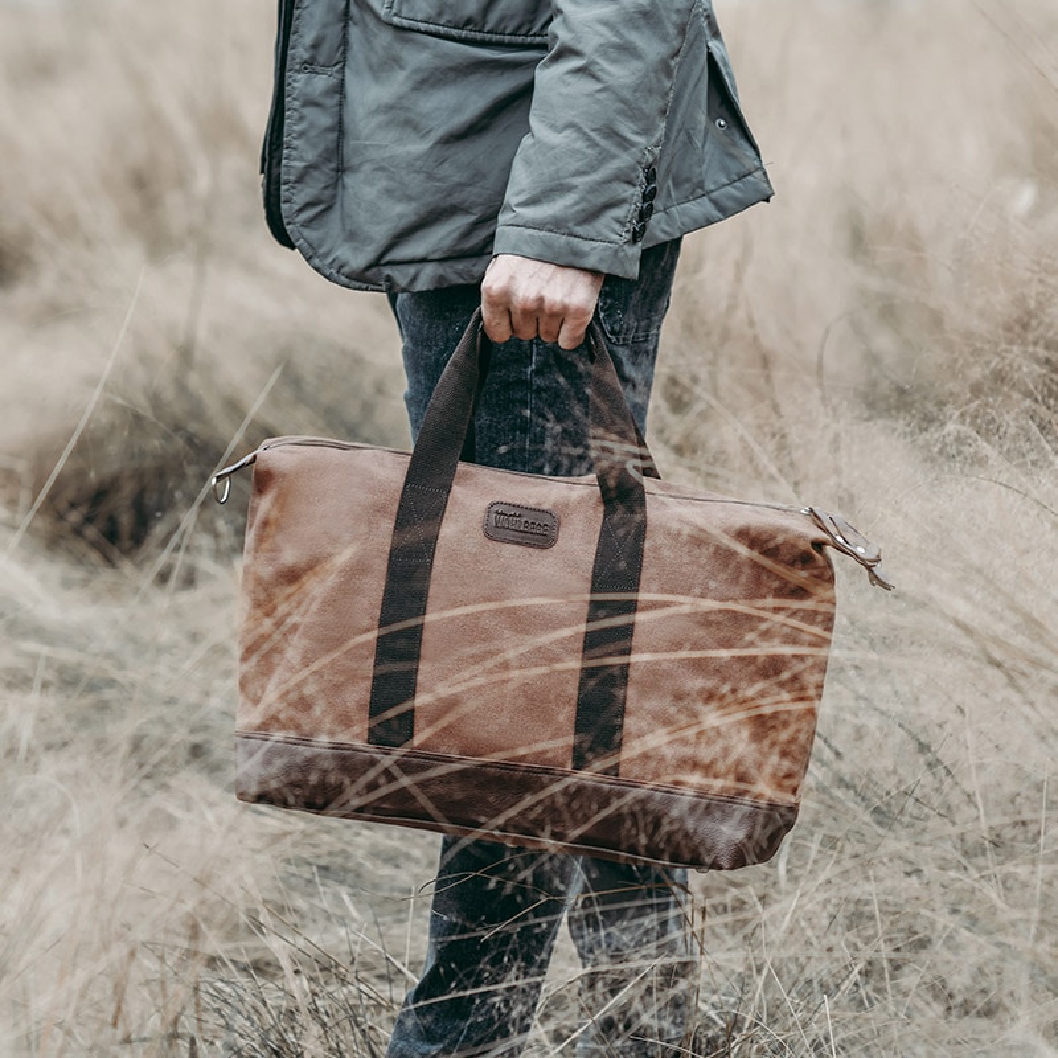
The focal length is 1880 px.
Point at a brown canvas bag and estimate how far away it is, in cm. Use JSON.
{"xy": [532, 643], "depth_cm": 144.3}
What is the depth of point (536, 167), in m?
1.382
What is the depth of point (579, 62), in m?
1.362
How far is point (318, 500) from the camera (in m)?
1.450
